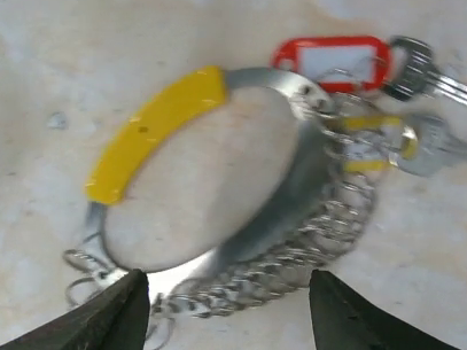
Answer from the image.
gripper opening for the red tag: 2.2cm.
longest side of the red tag: 4.8cm.
